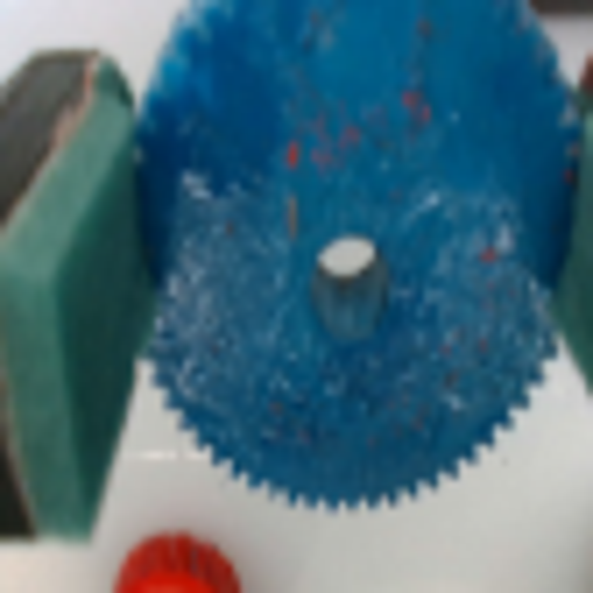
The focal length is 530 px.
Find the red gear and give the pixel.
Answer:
(165, 568)

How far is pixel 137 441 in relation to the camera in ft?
1.12
